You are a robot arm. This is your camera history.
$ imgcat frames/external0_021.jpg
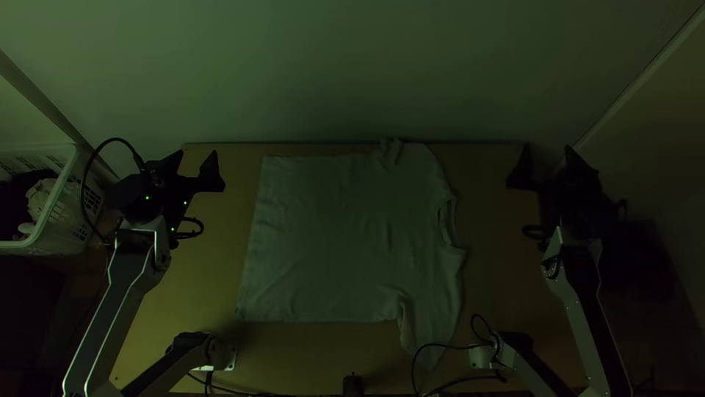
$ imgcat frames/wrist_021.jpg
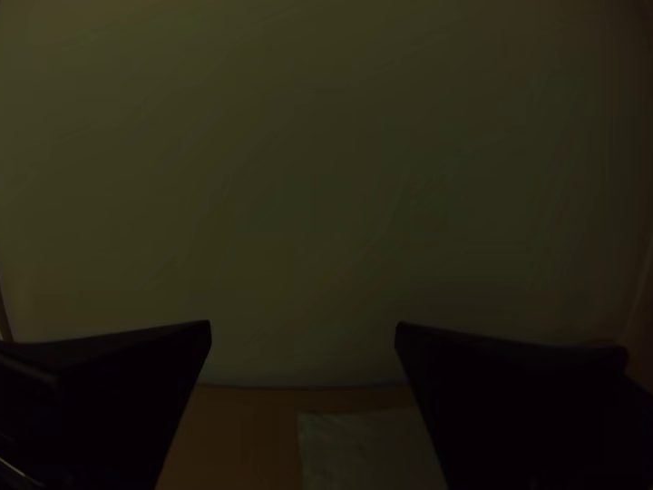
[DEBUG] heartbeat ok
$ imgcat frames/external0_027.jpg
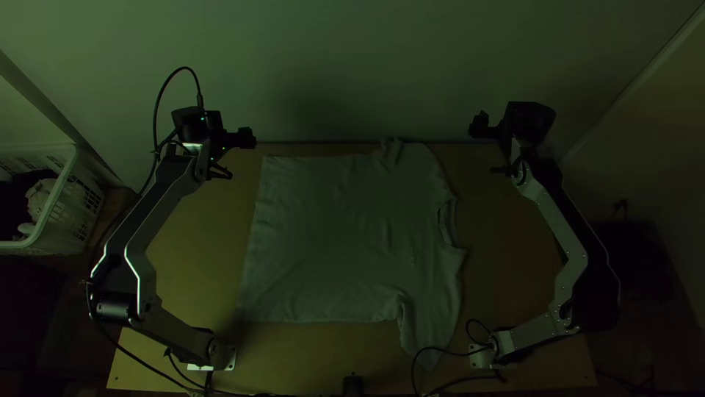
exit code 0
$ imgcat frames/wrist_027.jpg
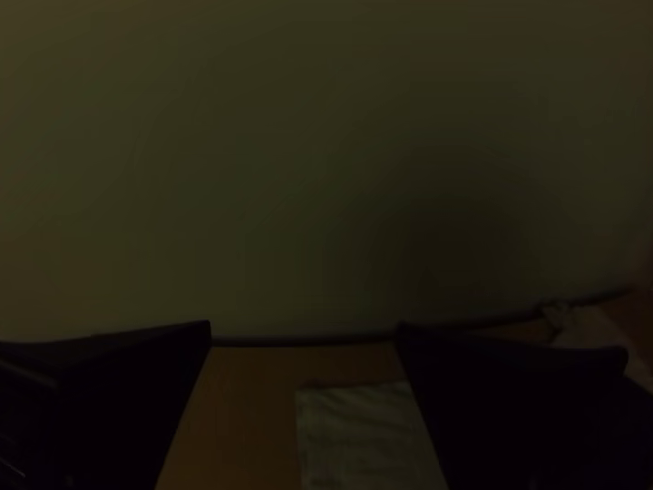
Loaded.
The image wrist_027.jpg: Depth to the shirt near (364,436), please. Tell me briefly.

It's roughly 290 millimeters from the lens.

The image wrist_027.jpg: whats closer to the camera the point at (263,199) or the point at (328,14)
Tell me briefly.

It looks like the point at (328,14) is nearer.

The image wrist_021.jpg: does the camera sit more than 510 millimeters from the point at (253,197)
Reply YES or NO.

NO

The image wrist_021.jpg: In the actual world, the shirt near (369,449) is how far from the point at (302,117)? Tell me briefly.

That's roughly 401 millimeters.

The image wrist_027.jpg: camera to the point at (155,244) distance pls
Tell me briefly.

281 millimeters from the camera.

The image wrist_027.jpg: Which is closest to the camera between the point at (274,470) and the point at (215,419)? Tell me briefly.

Pretty sure it's the point at (274,470).

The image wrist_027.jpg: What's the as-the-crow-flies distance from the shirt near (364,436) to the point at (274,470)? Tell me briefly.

The distance is about 102 millimeters.

